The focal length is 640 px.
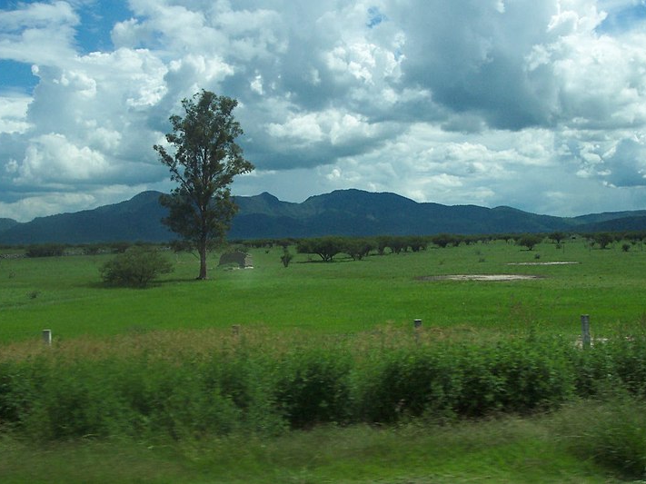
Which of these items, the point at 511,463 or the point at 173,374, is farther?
the point at 173,374

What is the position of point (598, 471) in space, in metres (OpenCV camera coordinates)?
(3.19, 2.66, 7.34)

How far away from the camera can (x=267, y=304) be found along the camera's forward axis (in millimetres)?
36416

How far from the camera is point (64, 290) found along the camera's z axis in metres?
51.5

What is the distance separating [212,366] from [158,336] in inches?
214

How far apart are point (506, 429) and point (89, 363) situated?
22.9 feet

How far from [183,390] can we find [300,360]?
2.13 metres

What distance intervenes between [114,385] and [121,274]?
49.3m

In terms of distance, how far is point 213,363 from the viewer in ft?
35.6

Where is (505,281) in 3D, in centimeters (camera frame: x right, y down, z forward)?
(1366, 299, 4754)

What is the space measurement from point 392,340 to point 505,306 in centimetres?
1875

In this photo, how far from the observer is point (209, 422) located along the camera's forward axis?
9098 mm

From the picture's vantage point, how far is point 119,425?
9132 mm

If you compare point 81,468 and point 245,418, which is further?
point 245,418

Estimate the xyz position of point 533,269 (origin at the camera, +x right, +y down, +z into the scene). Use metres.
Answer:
(20.90, 2.71, 62.96)

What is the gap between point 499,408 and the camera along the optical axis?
402 inches

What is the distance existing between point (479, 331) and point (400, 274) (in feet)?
152

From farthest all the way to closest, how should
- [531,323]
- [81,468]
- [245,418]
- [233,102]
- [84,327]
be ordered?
[233,102] > [84,327] > [531,323] > [245,418] > [81,468]

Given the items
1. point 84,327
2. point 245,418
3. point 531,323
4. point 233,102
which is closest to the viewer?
point 245,418

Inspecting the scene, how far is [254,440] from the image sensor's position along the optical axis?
28.0 feet

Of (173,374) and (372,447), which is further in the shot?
(173,374)

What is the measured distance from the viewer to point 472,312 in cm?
2943

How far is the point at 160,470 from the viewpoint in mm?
7396
